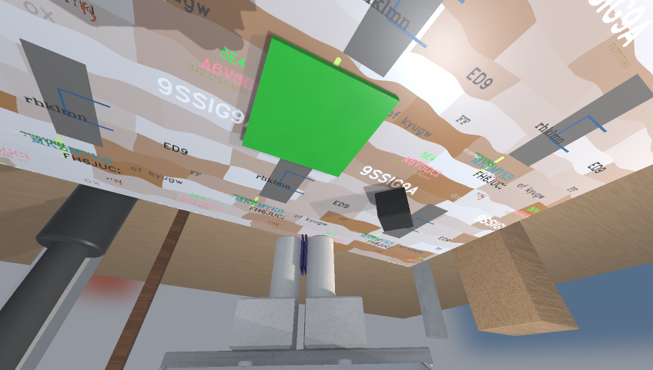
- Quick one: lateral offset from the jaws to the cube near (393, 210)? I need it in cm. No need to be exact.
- Right 9 centimetres
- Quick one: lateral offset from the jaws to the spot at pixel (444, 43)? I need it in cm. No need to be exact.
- Right 10 centimetres
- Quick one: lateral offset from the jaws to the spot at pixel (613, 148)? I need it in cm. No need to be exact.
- Right 30 centimetres
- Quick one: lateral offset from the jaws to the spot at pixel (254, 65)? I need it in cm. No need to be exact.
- Left 4 centimetres
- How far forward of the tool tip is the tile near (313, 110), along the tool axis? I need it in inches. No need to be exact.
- Roughly 5 inches
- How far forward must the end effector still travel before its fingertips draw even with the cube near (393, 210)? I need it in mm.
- Roughly 98 millimetres
